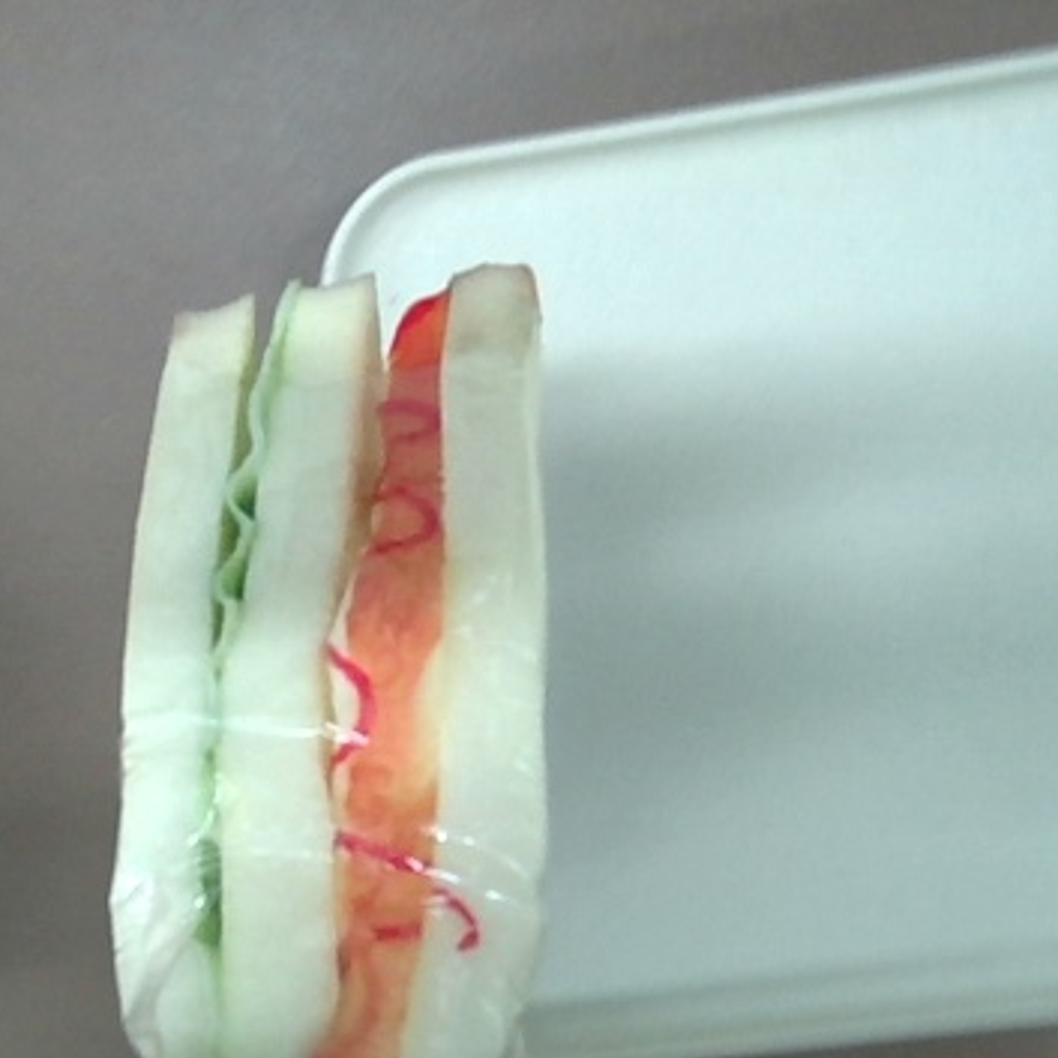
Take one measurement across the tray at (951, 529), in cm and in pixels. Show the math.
Actual span ~ 27.5 cm
Opposite edges: (840, 90), (1002, 1026)
Span in pixels = sqrt((1002 - 840)**2 + (1026 - 90)**2) = 950 px
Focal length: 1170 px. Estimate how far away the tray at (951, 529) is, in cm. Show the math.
Depth = focal length * actual span / span in pixels = 1170 * 27.5 / 950 = 33.9 cm
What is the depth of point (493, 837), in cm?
12.8
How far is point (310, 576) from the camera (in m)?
0.137
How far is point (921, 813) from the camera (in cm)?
33.8
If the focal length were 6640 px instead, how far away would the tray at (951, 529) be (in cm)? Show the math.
Depth = focal length * actual span / span in pixels = 6640 * 27.5 / 950 = 192.2 cm
